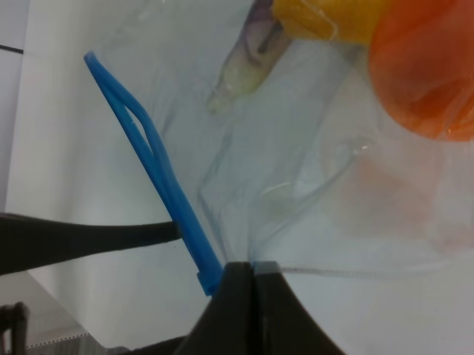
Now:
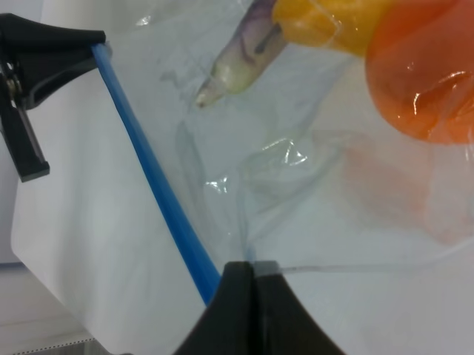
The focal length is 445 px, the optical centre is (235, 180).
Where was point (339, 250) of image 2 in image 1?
[331, 242]
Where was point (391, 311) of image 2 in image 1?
[382, 303]
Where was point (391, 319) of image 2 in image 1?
[382, 310]
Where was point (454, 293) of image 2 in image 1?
[444, 284]
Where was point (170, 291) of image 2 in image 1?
[163, 285]
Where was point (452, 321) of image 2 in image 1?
[443, 311]
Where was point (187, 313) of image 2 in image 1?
[179, 307]
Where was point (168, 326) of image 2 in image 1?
[161, 320]
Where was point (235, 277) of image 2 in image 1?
on the gripper
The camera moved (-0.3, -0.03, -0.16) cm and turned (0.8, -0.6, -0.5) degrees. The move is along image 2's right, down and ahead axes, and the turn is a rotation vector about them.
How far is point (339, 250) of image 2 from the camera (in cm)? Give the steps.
Match in image 1: (331, 242)
Lens distortion: small
With the camera's turn undone = (331, 242) rotated by (-0.8, 0.6, 0.5) degrees = (336, 249)
Parallax in x = 336 − 339 = -3 px, too small to triangulate
Depth ≈ 31.1 cm
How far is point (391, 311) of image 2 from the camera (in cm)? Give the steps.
Match in image 1: (382, 303)
Lens distortion: small
With the camera's turn undone = (382, 303) rotated by (-0.8, 0.6, 0.5) degrees = (387, 311)
Parallax in x = 387 − 391 = -4 px, too small to triangulate
Depth ≈ 28.4 cm
